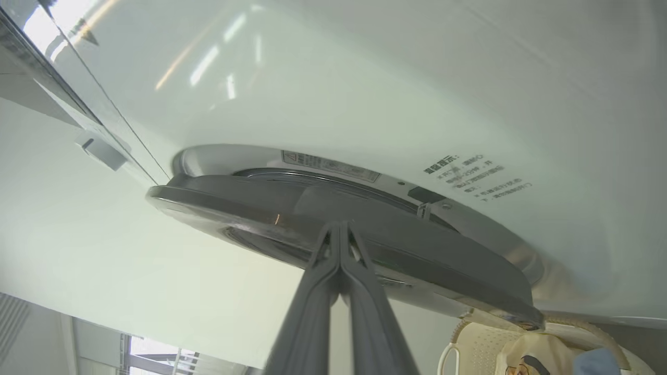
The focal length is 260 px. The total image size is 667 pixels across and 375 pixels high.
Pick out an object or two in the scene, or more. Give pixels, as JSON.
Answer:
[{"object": "machine", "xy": [365, 78]}, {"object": "door", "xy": [239, 200]}]

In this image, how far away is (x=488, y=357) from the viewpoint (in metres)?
0.472

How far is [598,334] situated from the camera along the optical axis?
12.63 inches

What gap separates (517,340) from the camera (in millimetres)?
444
